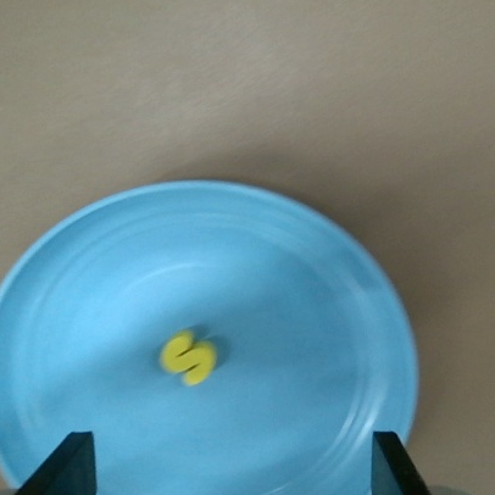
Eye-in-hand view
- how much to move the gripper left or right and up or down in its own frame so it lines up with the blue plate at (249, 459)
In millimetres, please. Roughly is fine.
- 2 millimetres to the right, then 44 millimetres down
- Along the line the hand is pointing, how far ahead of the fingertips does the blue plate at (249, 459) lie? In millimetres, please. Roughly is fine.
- 73 millimetres
